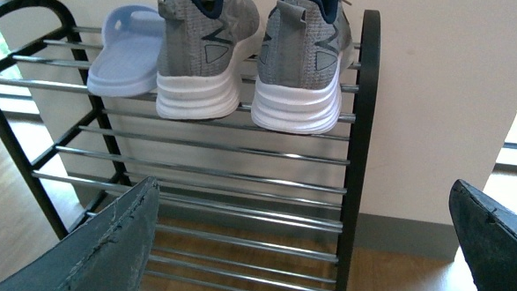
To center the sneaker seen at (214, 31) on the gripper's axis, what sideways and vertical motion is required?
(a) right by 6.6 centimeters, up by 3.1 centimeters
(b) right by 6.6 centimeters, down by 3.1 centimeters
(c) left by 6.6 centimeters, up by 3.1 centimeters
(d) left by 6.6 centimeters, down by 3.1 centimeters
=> (d) left by 6.6 centimeters, down by 3.1 centimeters
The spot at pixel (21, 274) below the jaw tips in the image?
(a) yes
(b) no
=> (a) yes
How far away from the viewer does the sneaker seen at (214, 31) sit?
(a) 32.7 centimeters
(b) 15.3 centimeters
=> (a) 32.7 centimeters
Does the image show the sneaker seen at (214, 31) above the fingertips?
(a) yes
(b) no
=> (a) yes
